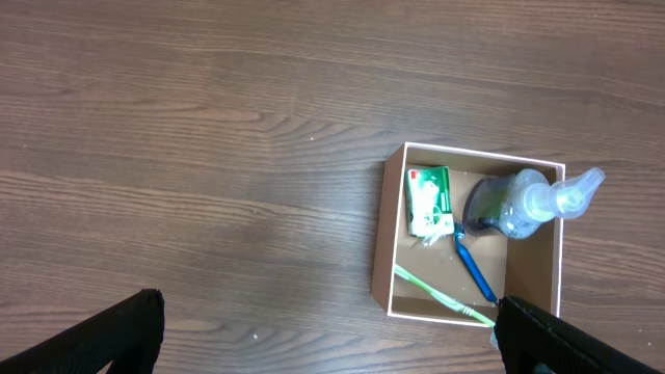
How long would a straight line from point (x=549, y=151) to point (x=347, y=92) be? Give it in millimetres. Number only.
304
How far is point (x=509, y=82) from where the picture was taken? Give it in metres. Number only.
0.494
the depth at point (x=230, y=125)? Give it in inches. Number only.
18.2
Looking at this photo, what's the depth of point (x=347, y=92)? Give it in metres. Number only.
0.477
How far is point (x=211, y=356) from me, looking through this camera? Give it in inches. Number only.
16.8
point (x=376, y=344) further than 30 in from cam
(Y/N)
N
